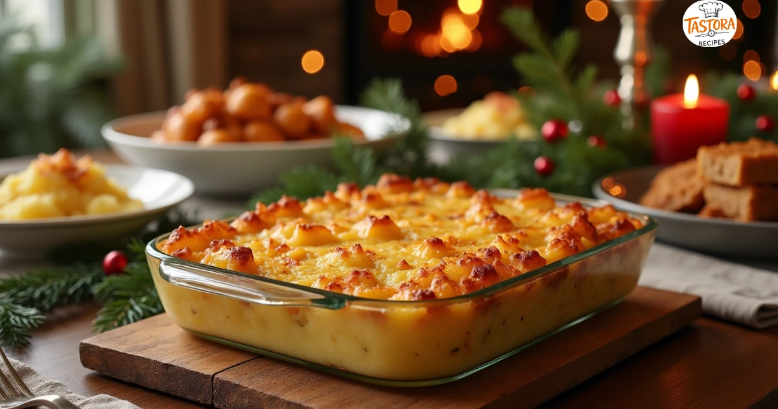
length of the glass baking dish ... 0.9 ft
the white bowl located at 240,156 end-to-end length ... 0.9 ft
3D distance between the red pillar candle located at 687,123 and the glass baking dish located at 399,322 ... 1.8 ft
